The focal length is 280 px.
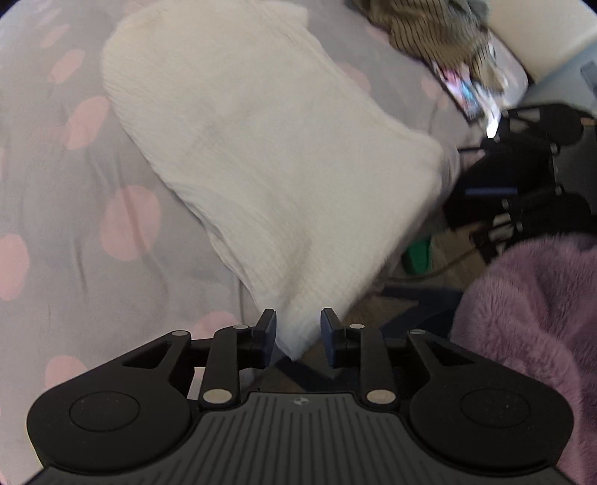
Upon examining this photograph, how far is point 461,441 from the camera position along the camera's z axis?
0.04 m

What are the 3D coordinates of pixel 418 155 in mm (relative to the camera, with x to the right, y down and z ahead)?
(151, -120, 321)

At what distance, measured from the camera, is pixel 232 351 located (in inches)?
3.28

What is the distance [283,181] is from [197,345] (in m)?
0.21

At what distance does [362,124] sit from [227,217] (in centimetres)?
19.3

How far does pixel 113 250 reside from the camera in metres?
0.22

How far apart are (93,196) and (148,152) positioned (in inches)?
2.99

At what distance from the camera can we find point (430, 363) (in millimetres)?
70

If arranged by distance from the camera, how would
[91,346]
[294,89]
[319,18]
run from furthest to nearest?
[319,18] > [294,89] > [91,346]

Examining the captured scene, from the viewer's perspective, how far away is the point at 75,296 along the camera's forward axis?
20.5cm

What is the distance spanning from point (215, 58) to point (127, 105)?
131 mm

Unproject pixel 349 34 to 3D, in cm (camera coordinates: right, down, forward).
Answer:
(8.4, -37.6, 37.6)

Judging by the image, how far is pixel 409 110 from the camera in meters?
0.36

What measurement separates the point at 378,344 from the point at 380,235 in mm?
211

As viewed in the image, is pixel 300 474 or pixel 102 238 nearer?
pixel 300 474

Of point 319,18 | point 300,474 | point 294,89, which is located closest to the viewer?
point 300,474

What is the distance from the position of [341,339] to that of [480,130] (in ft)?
1.70

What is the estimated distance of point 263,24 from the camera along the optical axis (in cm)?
33.3

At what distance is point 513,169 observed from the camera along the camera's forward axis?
0.21 m

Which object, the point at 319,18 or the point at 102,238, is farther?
the point at 319,18

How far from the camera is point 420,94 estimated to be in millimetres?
383

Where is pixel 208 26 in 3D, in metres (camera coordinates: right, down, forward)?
(-0.141, -0.341, 0.307)
